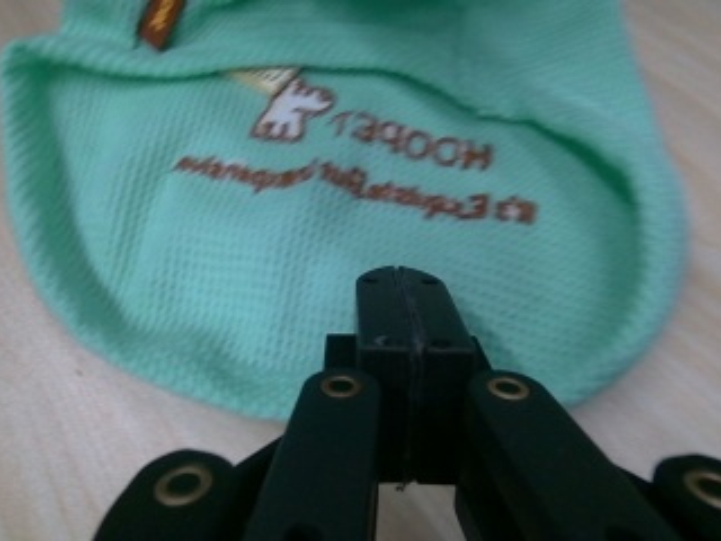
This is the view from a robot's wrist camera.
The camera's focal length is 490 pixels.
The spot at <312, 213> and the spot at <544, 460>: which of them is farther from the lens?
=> The spot at <312, 213>.
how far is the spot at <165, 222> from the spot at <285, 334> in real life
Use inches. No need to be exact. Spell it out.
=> Two inches.
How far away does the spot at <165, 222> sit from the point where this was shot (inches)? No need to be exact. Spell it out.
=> Five inches.
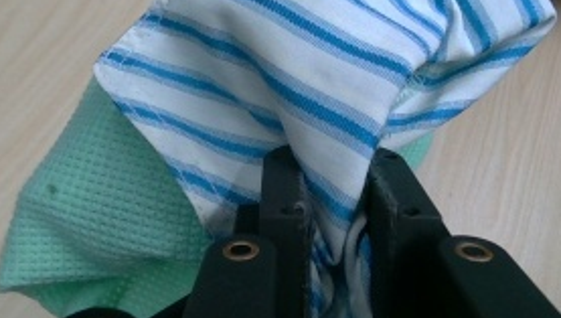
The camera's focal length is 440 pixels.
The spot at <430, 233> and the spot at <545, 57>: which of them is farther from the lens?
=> The spot at <545, 57>.
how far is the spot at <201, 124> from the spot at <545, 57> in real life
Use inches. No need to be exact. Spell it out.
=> Eleven inches.
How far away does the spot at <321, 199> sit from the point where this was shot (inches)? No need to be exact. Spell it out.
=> Four inches.
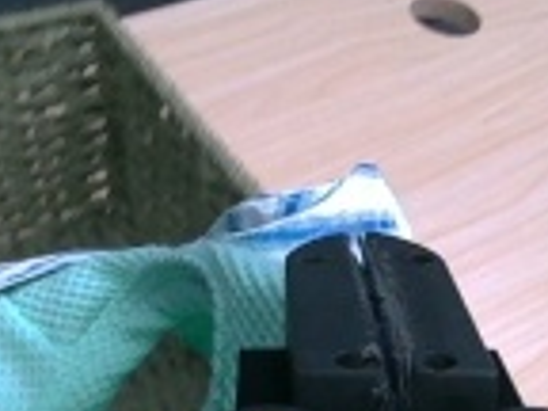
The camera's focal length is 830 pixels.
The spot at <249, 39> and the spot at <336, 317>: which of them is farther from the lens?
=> The spot at <249, 39>.
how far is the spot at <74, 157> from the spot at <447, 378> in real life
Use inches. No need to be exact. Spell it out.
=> Twelve inches.
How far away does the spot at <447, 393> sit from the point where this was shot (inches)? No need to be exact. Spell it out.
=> Three inches.
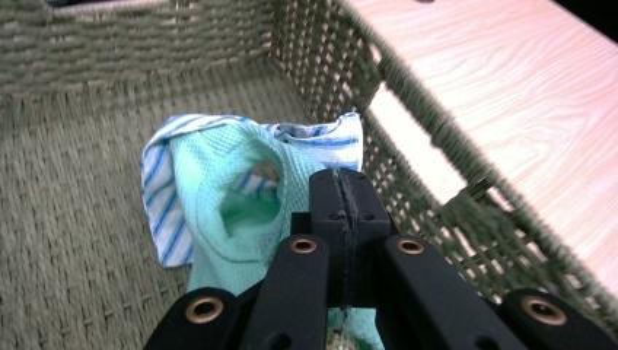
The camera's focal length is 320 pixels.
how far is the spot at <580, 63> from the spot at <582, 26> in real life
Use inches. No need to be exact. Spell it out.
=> Four inches.
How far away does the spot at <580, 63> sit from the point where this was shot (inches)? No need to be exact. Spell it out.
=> Eighteen inches.
